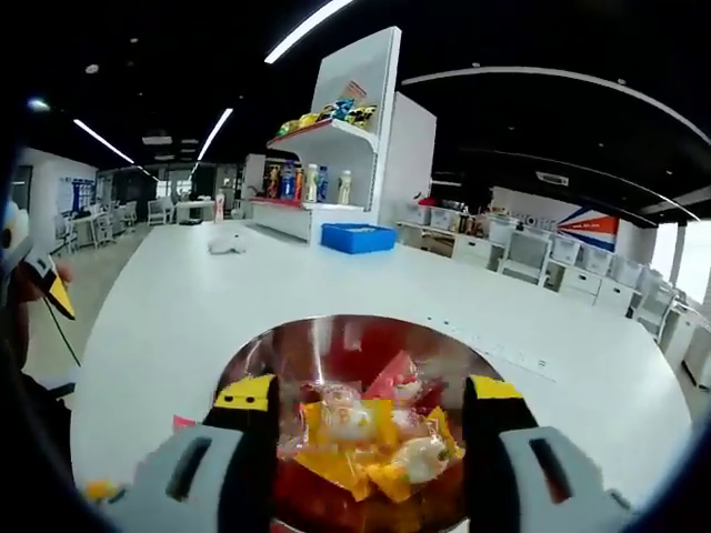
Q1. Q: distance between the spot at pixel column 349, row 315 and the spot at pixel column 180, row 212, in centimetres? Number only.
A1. 624.5

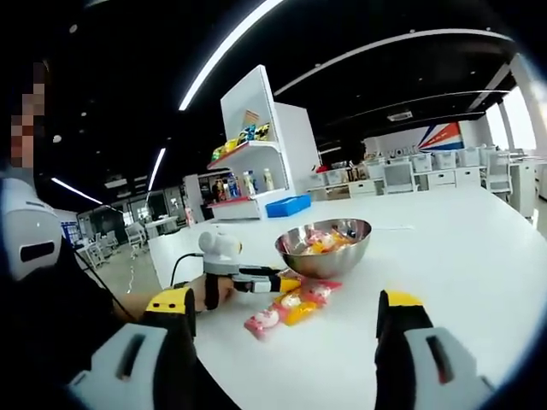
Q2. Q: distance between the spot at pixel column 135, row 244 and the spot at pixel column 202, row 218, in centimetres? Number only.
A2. 347.0

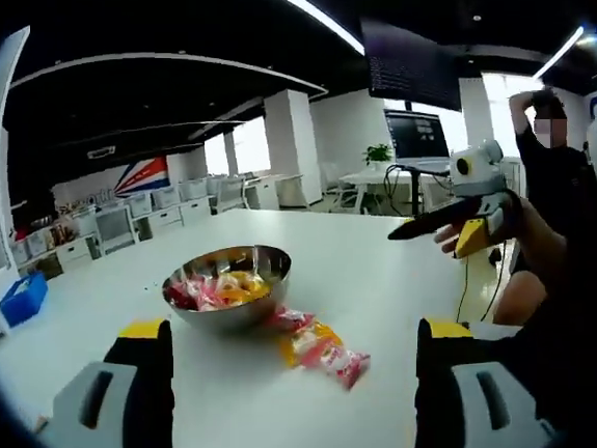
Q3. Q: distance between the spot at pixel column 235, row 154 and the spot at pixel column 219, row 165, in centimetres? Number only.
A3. 59.2

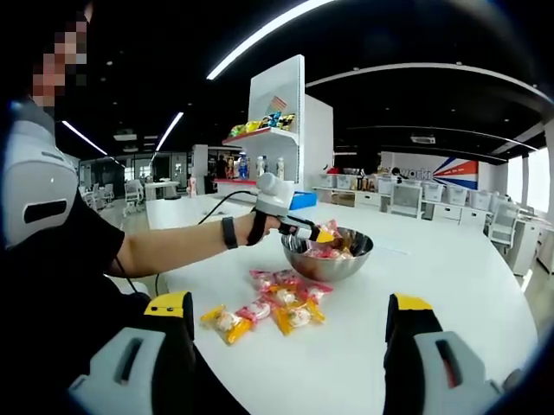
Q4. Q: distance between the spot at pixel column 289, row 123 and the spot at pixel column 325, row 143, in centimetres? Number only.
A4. 240.4

